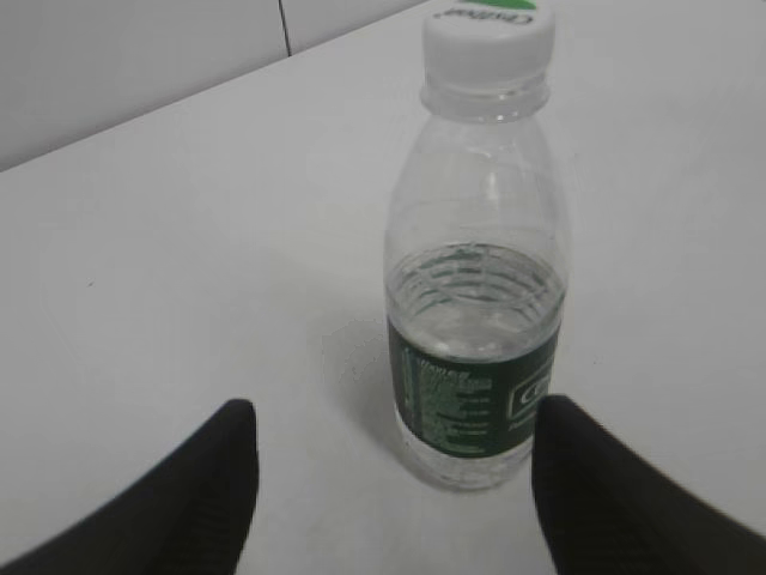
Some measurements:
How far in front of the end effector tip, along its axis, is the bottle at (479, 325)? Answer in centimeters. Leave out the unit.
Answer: 6.6
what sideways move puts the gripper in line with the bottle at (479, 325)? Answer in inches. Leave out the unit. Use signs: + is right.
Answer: 1.1
